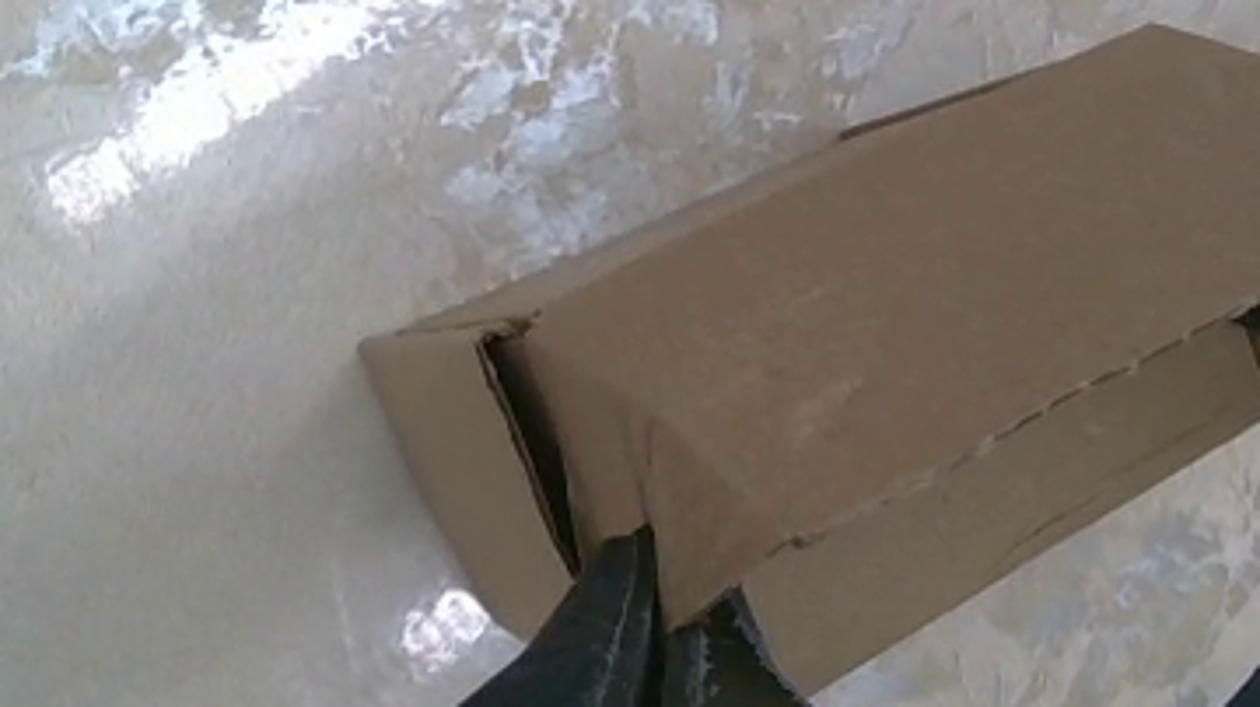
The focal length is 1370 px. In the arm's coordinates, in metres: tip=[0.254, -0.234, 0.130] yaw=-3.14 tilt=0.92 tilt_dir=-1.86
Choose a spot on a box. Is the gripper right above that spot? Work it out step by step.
Box: pixel (925, 348)
Spot straight below the gripper: (466, 485)
Error right in the image ≈ 0.019 m
Error up in the image ≈ 0.023 m
Image right, in the arm's axes = (cos(yaw), sin(yaw)) = (cos(-3.14), sin(-3.14)) = (-1.000, -0.002)
Image up, in the arm's axes = (-sin(yaw), cos(yaw)) = (0.002, -1.000)
Move = error right × image right + error up × image up = 0.019 × (-1.000, -0.002) + 0.023 × (0.002, -1.000) = (-0.019, -0.023) m
New position = tip + move = (0.254, -0.234) + (-0.019, -0.023) = (0.235, -0.257) m
Distance to move = √((-0.019)² + (-0.023)²) = 0.030 m
Lined up (within 0.02 m)? 0.030 ≥ 0.02, so no
